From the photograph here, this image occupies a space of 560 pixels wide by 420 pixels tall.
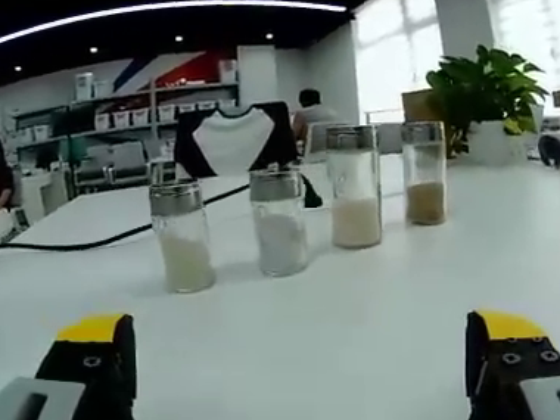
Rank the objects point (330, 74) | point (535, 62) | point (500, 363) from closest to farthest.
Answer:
1. point (500, 363)
2. point (535, 62)
3. point (330, 74)

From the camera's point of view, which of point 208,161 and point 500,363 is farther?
point 208,161

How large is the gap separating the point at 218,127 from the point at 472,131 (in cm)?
87.9

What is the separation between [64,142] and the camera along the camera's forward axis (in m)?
2.83

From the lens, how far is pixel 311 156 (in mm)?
2541

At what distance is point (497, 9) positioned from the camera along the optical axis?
168.8cm

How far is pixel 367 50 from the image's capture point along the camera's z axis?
11.750 ft

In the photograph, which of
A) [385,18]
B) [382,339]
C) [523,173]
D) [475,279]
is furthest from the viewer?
[385,18]

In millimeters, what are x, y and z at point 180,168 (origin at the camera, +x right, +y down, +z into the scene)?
(-368, -146, 1094)

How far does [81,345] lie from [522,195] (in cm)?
56.4

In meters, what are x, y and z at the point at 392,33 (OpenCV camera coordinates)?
(1.318, -2.081, 3.056)

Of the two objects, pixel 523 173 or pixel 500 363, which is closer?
pixel 500 363

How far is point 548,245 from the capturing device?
0.22m

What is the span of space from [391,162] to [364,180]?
72.6 centimetres

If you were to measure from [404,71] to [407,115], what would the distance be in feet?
8.34

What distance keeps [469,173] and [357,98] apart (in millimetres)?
3777

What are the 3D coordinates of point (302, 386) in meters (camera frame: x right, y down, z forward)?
(0.010, 0.087, 0.134)

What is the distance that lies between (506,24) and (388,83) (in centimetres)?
177.2

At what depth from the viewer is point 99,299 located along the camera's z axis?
0.22 meters

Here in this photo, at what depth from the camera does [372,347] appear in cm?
15.7

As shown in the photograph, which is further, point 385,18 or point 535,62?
point 385,18

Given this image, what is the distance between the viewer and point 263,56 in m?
4.79

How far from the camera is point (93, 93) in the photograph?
4.04 metres
